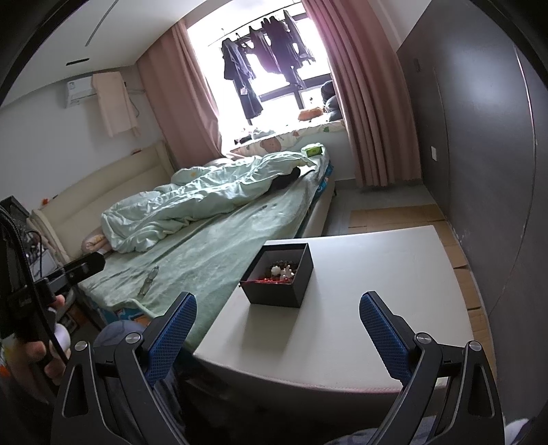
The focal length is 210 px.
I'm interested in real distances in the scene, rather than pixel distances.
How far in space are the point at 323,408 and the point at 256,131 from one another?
242.5 centimetres

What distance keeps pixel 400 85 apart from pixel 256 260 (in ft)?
5.50

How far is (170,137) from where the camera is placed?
6.762 feet

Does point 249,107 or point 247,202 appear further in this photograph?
point 249,107

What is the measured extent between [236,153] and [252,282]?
1943 millimetres

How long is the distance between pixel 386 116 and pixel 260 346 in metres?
1.68

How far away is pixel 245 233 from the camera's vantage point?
659 millimetres

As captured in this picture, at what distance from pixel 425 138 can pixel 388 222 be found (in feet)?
2.30

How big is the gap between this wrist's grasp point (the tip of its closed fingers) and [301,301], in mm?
234

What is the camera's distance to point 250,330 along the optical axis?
0.33 m

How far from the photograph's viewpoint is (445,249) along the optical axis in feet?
2.65

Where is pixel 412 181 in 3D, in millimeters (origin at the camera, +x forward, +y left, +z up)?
(1520, -1184, 475)

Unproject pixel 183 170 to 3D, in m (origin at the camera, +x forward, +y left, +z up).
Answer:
(1.568, 0.770, 0.539)

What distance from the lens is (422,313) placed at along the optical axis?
0.24m

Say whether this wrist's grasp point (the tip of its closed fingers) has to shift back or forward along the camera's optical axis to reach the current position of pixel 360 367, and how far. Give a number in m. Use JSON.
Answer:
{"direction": "forward", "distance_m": 0.081}

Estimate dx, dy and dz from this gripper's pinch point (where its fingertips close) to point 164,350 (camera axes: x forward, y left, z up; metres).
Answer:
(-0.059, 0.048, -0.012)

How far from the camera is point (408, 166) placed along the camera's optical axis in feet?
4.60

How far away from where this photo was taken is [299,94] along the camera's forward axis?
2242mm

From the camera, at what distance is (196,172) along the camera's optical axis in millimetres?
1527

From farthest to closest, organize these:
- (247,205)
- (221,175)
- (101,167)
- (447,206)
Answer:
(101,167) → (221,175) → (447,206) → (247,205)

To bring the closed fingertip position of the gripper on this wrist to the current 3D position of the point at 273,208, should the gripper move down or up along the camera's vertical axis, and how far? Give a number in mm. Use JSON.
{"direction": "up", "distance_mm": 135}

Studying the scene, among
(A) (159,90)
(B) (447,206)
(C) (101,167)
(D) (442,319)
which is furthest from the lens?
(A) (159,90)

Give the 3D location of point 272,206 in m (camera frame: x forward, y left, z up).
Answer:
(0.793, 0.015, 0.109)

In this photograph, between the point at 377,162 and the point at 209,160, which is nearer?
the point at 377,162

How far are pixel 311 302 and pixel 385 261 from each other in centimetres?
16.1

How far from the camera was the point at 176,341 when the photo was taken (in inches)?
3.21

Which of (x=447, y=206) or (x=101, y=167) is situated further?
(x=101, y=167)
